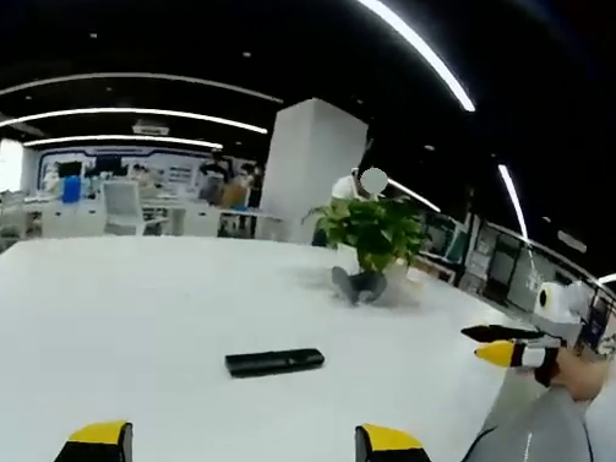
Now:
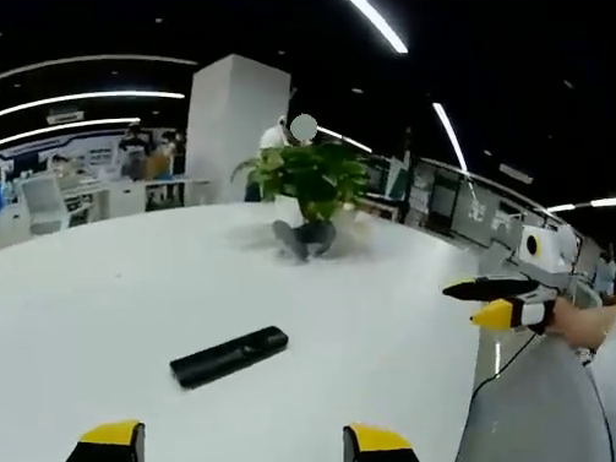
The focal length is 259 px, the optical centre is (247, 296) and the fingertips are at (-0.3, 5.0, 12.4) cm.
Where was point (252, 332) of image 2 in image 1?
[296, 349]
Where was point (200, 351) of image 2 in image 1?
[250, 353]
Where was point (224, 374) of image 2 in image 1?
[269, 374]
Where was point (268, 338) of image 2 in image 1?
[308, 357]
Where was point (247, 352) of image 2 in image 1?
[290, 362]
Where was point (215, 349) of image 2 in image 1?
[263, 354]
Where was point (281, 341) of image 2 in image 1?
[318, 360]
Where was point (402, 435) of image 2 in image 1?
[413, 436]
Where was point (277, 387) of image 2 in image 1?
[307, 393]
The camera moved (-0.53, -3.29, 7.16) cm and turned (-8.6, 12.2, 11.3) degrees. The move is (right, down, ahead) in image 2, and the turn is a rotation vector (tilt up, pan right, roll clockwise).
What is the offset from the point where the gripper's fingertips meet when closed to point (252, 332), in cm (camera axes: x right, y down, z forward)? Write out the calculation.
Match in image 1: (296, 349)
Lens distortion: small
Without the rotation = (296, 349) rotated by (8.6, -12.2, -11.3) degrees = (245, 304)
Shift in y = 304 − 332 = -28 px
Pixels from centre = 304 − 296 = 8 px
Depth = (focal length × move down − pixels from centre × move ahead) / shift = (259 × (-3.29) − 8 × 7.16) / (-28) = (-852.11 − 57.28) / (-28) = -909.39 / (-28) = 32.5 cm
Right of the camera = (x − centre x) × depth / focal length = (252 − 247) × 32.5 / 259 = 0.6 cm
Down from the camera = (y − centre y) × depth / focal length = (332 − 296) × 32.5 / 259 = 4.5 cm
From the fingertips = (right, down, depth) − fingertips = (0.6, 4.5, 32.5) − (-0.3, 5.0, 12.4) = (0.9, -0.5, 20.1) cm
Between the fingers? no
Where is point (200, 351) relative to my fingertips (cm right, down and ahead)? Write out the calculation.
Match in image 1: (250, 353)
Lens distortion: small
Without the rotation = (250, 353) rotated by (8.6, -12.2, -11.3) degrees = (202, 318)
Shift in y = 318 − 351 = -33 px
Pixels from centre = 318 − 296 = 22 px
Depth = (focal length × move down − pixels from centre × move ahead) / shift = (259 × (-3.29) − 22 × 7.16) / (-33) = (-852.11 − 157.52) / (-33) = -1009.63 / (-33) = 30.6 cm
Right of the camera ≈ -5.7 cm
Down from the camera ≈ 6.6 cm
From the fingertips = (right, down, depth) − fingertips = (-5.7, 6.6, 30.6) − (-0.3, 5.0, 12.4) = (-5.4, 1.6, 18.2) cm
Between the fingers? no
